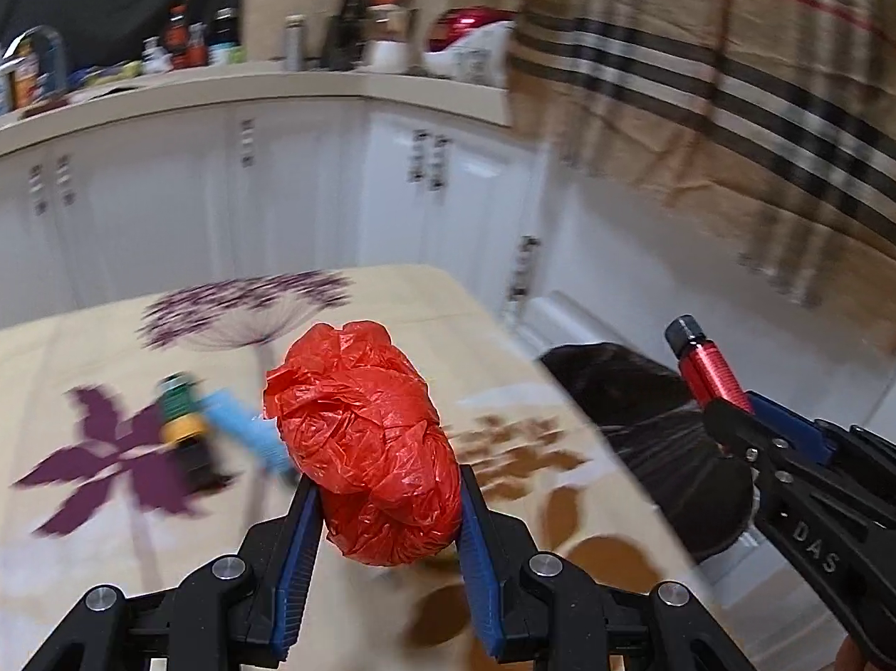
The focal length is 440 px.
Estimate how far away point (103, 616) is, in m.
0.058
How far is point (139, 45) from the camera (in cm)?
96.2
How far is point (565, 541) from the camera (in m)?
0.190
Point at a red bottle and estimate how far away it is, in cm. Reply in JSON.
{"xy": [709, 367], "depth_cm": 16.1}
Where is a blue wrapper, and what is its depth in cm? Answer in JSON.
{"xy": [244, 429], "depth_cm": 21.6}
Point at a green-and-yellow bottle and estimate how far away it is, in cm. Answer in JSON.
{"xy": [184, 429], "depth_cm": 20.2}
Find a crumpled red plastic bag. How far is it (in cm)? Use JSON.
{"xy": [370, 438], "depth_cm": 10.7}
